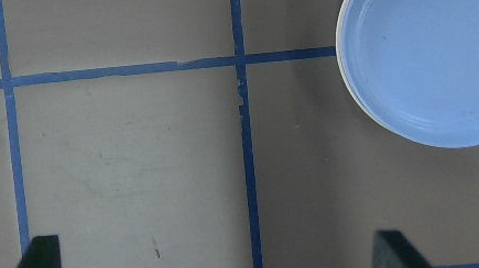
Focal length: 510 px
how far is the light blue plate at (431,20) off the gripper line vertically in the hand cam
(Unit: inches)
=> Up 2.3 in.
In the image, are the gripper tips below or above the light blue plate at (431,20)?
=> Below.
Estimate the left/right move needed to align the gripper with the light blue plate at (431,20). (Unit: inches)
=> Right 9.6 in.
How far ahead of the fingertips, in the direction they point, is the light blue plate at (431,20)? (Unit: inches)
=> 14.3 in.
